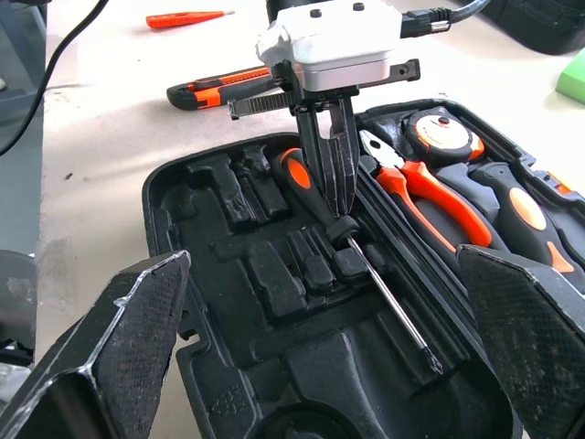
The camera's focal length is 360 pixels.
* **Distance (the surface at [290, 354], the surface at [294, 256]):** 2.4 inches
* **line length the surface at [547, 401] to the surface at [365, 310]:** 5.7 inches
* **the surface at [394, 219] z-depth:** 9.2 inches
* **depth of the surface at [294, 256]:** 9.0 inches
* **the surface at [365, 310] depth from viewpoint:** 8.2 inches
* **the surface at [547, 401] camera depth:** 2.6 inches
* **sensor-to-surface at [317, 320] distance:** 8.1 inches
* **dist the surface at [317, 320] to the surface at [232, 171]:** 5.0 inches
